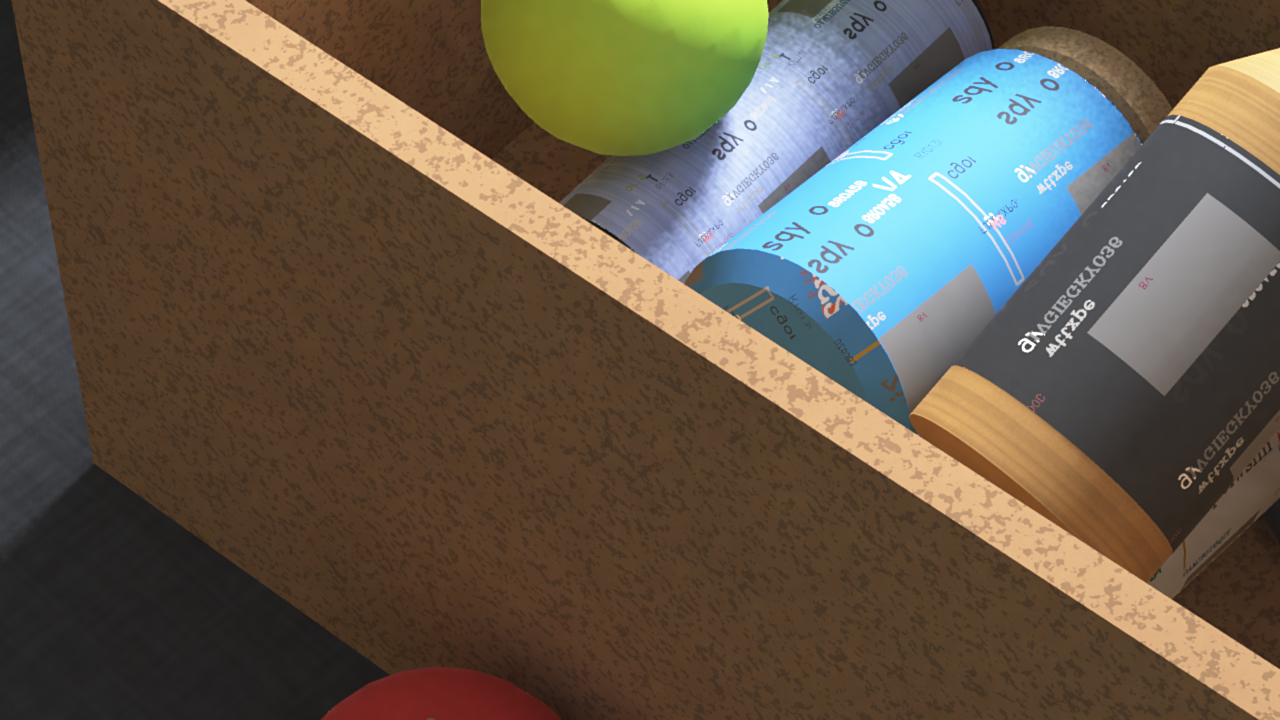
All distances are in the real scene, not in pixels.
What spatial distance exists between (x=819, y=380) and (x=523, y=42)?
0.19 metres

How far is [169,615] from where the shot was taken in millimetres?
1263

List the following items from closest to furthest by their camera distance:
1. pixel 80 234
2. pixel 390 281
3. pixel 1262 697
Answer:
1. pixel 1262 697
2. pixel 390 281
3. pixel 80 234

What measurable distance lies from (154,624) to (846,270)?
0.23 meters

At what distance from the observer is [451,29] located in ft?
4.26

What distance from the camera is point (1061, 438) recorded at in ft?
3.57

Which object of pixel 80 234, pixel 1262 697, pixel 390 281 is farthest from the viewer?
pixel 80 234

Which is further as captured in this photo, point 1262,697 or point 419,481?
point 419,481

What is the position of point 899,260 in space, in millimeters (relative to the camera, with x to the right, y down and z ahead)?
(62, -24, 1142)

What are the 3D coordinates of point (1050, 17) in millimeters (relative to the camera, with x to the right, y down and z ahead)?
(112, -93, 1309)

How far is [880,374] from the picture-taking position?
113.2 cm

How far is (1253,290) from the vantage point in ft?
3.58

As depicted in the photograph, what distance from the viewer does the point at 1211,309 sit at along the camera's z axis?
1.09 metres

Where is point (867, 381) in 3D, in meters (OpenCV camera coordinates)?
(0.053, 0.005, 1.132)

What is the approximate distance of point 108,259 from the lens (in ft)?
3.96

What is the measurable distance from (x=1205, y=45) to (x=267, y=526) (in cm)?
27.7

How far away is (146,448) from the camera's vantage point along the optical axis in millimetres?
1264

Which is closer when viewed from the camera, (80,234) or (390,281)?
(390,281)

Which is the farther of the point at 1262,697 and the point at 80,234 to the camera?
the point at 80,234

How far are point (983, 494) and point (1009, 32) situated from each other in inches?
13.42

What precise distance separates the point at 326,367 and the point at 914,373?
14.2 cm

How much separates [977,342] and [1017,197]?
6.3 cm

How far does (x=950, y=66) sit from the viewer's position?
1.26m
